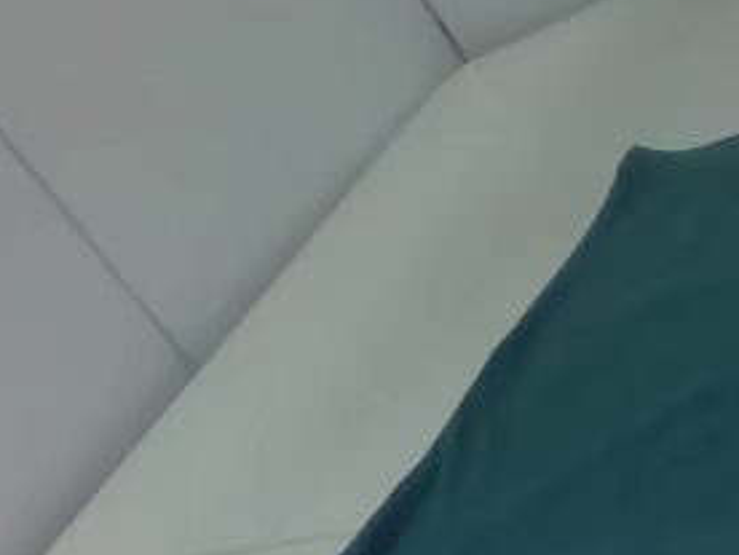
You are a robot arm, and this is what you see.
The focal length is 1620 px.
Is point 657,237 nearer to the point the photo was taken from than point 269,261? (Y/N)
Y.
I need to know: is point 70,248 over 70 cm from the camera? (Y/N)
Y.
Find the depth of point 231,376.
107.0 cm.
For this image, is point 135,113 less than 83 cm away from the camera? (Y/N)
N.
